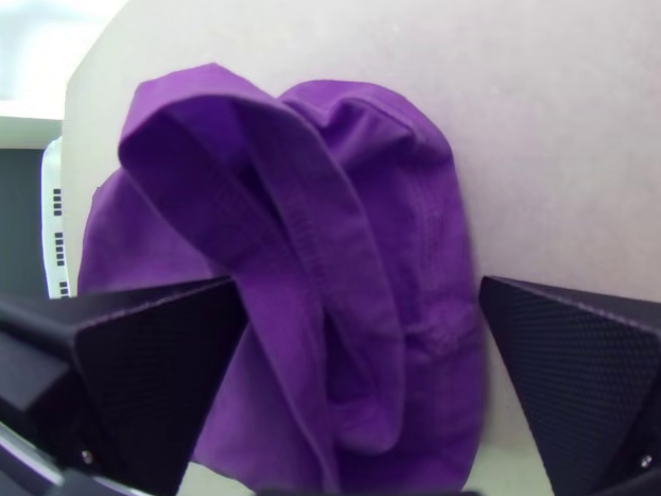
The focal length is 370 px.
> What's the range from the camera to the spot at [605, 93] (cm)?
8.2cm.
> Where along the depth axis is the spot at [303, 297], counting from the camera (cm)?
9.6cm.
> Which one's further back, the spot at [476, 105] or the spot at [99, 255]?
The spot at [99, 255].
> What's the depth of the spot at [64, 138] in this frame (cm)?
52.8cm.
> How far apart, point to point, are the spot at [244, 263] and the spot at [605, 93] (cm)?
12.0cm.
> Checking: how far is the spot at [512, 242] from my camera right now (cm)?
11.1cm.
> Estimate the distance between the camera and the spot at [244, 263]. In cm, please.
9.5cm.
